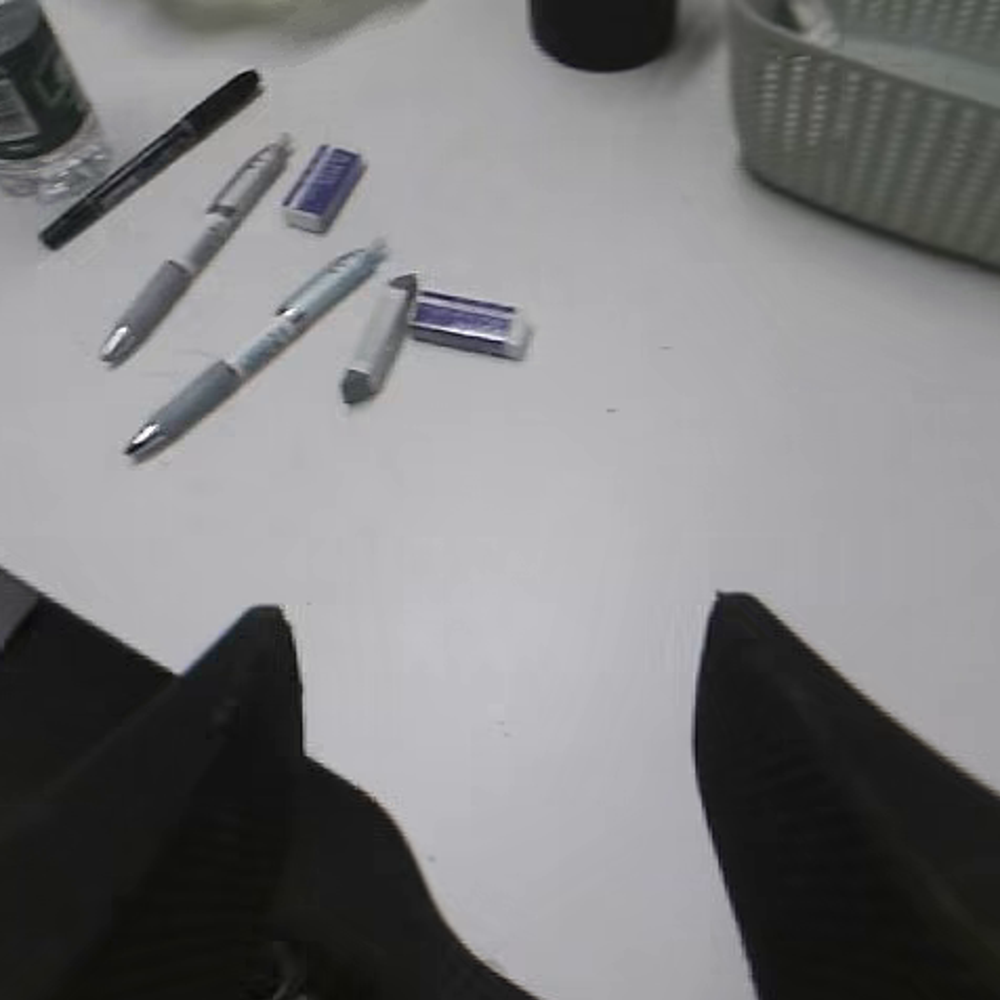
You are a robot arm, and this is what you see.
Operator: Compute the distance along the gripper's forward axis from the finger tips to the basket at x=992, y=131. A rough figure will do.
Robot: About 29 cm
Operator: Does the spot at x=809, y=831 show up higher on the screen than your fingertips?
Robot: No
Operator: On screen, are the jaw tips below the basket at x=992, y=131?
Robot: Yes
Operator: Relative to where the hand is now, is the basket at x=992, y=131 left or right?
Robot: Right
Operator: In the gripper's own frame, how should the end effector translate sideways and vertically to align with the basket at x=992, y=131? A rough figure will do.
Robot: 18 cm to the right and 3 cm up
